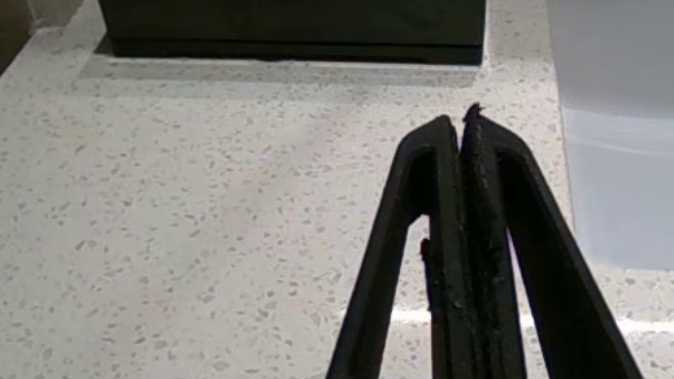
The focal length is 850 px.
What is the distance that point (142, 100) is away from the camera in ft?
1.527

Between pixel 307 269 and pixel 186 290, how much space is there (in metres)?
0.051

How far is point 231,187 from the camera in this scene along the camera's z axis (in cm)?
40.7

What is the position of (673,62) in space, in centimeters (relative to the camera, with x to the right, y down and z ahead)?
(24.8, -9.3, 60.8)

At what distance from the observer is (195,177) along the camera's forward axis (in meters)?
0.414

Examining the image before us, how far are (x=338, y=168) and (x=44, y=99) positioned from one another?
0.174 meters

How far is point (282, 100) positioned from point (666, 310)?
227 millimetres

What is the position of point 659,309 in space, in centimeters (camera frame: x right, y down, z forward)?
(12.9, 4.8, 33.1)

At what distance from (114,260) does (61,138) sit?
0.328ft

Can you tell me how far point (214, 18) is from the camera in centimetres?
47.1

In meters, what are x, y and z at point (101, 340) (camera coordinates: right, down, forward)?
(-0.093, 0.060, 0.343)

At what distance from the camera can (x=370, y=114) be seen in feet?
1.456

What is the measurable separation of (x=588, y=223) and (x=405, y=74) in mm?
182

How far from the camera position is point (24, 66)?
19.55 inches

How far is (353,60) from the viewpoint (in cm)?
48.2

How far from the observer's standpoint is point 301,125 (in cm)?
43.9

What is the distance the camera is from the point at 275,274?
363 mm
